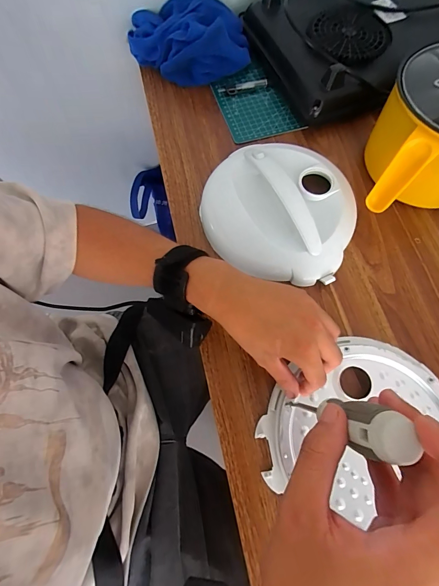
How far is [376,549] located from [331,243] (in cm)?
30.8

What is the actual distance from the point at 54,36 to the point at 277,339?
3.038 feet

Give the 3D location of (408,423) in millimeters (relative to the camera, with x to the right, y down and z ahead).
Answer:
(88, 60, 151)

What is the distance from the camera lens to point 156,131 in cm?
48.7

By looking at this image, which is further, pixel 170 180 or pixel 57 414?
pixel 170 180

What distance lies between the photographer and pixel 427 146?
0.320 metres

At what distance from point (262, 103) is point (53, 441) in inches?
21.15

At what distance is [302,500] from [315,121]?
0.482 meters

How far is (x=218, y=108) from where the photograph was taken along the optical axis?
1.668ft

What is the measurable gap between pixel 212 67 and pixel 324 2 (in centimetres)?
20.4

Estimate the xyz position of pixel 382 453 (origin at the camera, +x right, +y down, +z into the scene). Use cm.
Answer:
(7.6, 7.5, 15.4)

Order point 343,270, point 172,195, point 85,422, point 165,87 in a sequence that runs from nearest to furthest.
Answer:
point 85,422 → point 343,270 → point 172,195 → point 165,87

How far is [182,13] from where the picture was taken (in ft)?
1.612

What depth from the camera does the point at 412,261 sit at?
16.06 inches

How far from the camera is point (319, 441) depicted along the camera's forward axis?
0.564 feet

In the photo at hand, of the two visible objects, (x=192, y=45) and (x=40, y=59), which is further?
(x=40, y=59)

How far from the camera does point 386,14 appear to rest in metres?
0.488

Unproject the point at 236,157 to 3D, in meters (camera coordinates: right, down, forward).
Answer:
(0.023, -0.190, 0.429)

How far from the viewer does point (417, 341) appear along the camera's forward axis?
375 millimetres

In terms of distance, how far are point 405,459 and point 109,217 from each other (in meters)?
0.318

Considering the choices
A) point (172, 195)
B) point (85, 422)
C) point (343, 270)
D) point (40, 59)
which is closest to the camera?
point (85, 422)

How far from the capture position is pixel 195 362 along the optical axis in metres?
0.561

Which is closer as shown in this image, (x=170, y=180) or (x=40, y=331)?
(x=40, y=331)
